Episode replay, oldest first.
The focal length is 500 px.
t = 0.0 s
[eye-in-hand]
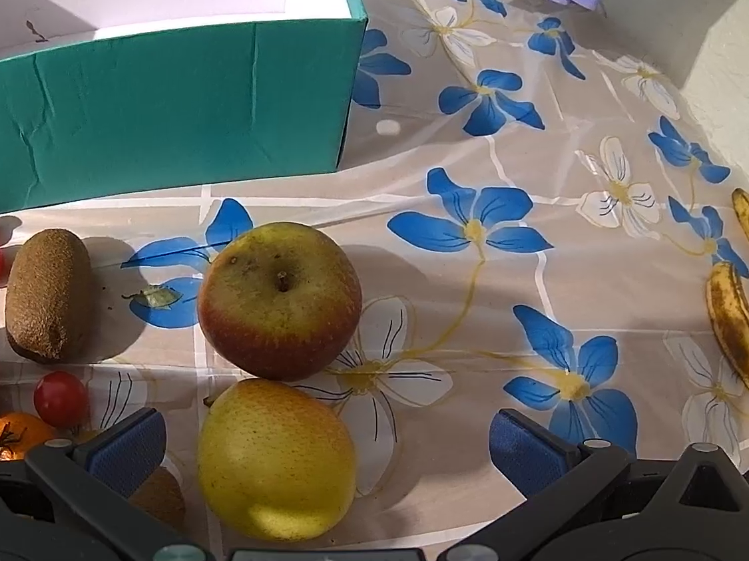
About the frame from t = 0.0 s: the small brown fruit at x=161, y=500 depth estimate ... 7.0 inches
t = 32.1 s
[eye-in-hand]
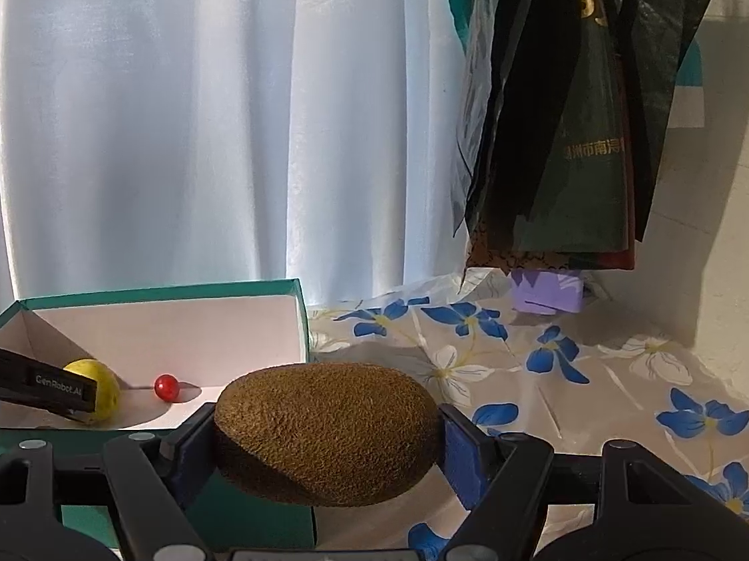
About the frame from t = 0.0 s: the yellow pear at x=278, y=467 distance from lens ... 6.5 inches
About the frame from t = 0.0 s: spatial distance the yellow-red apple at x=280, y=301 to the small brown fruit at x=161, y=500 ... 3.7 inches
